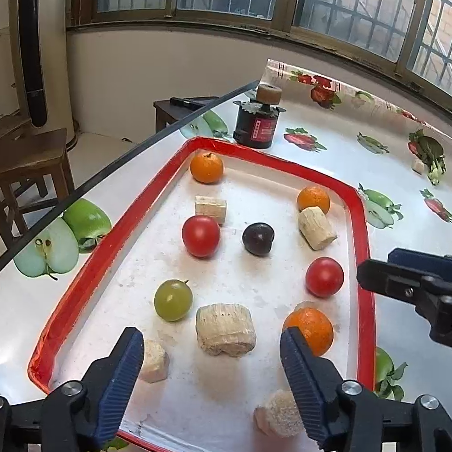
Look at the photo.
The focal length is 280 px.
Which side of the red tomato at (x=201, y=230), left or right in the camera view, faces away from the orange at (x=310, y=321)?
left
If I drag the red tomato at (x=201, y=230) straight toward the orange at (x=310, y=321), which way does it move in the image, left or right?
right
